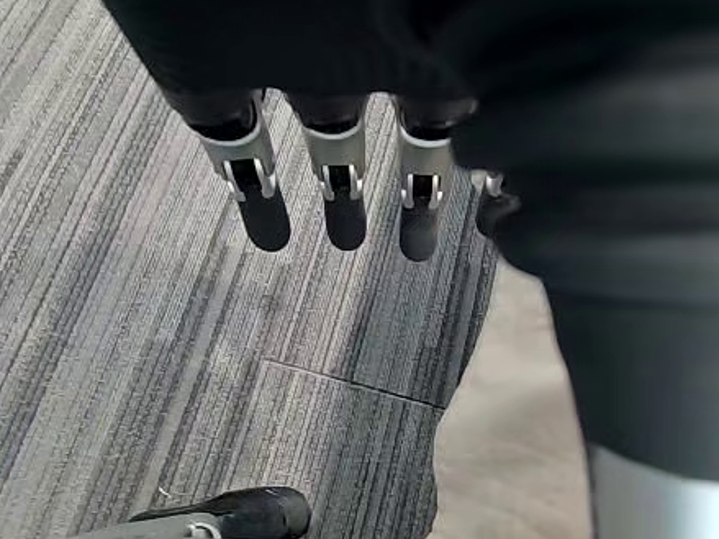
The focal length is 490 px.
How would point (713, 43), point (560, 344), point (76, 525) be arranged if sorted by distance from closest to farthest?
1. point (713, 43)
2. point (560, 344)
3. point (76, 525)

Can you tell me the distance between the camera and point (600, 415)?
0.207ft

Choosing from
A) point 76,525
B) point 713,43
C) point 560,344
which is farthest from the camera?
point 76,525

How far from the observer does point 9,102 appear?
58.4 cm

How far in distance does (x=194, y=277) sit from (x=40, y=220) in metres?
0.168

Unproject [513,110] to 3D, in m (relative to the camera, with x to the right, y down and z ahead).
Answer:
(0.017, -0.018, 0.057)

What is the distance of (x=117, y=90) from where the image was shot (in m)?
0.611

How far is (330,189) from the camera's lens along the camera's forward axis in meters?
0.180

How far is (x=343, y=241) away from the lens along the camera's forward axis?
0.206 meters

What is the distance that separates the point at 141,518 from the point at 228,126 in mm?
477

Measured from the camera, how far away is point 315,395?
0.546 m

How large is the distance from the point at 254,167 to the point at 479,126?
0.107m

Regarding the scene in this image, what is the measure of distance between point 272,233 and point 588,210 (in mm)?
146

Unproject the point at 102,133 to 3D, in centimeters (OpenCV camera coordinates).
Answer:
(-29.1, -15.2, 59.2)

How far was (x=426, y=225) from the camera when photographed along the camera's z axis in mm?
189

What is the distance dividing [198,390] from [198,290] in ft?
0.361

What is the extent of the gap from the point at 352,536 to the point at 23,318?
0.410 m

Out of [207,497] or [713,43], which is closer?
[713,43]

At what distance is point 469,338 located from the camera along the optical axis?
597 mm

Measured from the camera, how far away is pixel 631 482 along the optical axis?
0.205 ft

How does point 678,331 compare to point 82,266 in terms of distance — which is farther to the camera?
point 82,266

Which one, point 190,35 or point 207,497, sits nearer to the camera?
point 190,35

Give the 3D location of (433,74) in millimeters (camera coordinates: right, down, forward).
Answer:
(12, -31, 82)
